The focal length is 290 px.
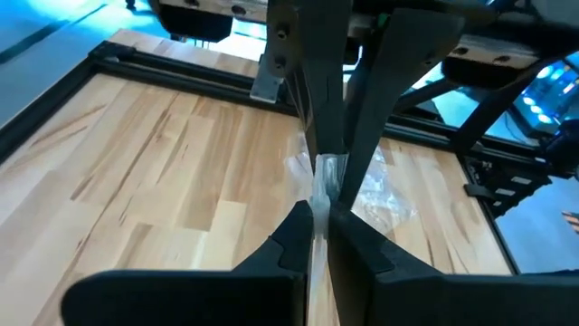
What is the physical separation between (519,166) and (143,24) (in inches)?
103.19

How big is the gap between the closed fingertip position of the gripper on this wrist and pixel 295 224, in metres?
0.028

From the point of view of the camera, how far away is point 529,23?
0.407 ft

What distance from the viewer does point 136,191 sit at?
0.385 metres

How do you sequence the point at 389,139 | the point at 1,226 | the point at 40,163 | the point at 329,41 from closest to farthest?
the point at 329,41 < the point at 1,226 < the point at 40,163 < the point at 389,139

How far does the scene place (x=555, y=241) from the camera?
150.7 cm

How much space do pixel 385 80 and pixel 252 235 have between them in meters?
0.306

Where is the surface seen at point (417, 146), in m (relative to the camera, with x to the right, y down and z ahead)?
(0.260, -0.040, 0.606)

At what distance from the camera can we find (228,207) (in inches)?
15.79

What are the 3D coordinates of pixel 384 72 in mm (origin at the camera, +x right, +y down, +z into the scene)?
(36, -36, 114)

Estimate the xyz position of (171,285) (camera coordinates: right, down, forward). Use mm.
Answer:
(-14, 14, 34)

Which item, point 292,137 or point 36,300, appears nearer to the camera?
point 36,300

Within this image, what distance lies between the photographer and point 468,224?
484mm

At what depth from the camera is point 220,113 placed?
0.535 metres

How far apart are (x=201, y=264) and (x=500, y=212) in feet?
2.364

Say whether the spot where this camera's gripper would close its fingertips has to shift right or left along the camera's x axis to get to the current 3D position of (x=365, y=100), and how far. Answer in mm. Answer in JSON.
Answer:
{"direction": "right", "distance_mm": 19}

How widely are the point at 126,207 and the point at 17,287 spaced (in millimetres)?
121

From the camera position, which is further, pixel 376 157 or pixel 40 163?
pixel 376 157

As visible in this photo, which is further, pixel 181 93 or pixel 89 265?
pixel 181 93

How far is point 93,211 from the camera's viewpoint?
35.3 cm

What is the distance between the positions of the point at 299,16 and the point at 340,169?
0.059m

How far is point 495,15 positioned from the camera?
0.122 meters

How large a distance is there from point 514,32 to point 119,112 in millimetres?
517

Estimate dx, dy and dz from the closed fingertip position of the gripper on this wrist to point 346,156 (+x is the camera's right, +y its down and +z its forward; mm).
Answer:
(12, -23, 6)

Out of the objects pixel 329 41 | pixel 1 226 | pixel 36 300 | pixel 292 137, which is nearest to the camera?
pixel 329 41

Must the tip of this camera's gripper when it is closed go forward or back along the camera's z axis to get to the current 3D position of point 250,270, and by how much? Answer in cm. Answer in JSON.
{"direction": "back", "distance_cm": 5.3}

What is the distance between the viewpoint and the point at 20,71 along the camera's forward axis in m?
1.609
